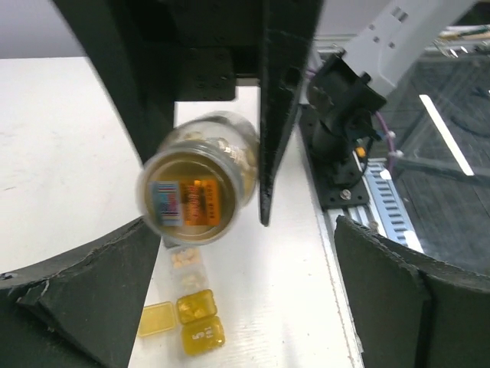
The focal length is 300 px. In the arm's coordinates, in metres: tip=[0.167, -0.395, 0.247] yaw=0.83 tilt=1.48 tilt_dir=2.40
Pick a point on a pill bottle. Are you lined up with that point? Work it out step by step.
Pill bottle: pixel (194, 185)
Where the gripper would land if lowered vertically: (245, 223)
Offset right in the picture ~ -0.019 m
Offset up in the picture ~ -0.006 m (measured parallel to the ground, though from here the point appears above the landing spot)
Picture right, in the arm's axes = (cos(yaw), sin(yaw)) = (cos(0.83), sin(0.83)) = (0.675, 0.738)
Picture up, in the arm's axes = (-sin(yaw), cos(yaw)) = (-0.738, 0.675)
Move = offset right * picture right + offset up * picture up = -0.019 * (0.675, 0.738) + (-0.006) * (-0.738, 0.675) = (-0.008, -0.018) m
Goal = tip + move = (0.167, -0.395) + (-0.008, -0.018) = (0.159, -0.413) m
Length of the move = sqrt((-0.008)**2 + (-0.018)**2) = 0.01970 m
Lined up (within 0.02 m)? 0.01970 < 0.02, so yes
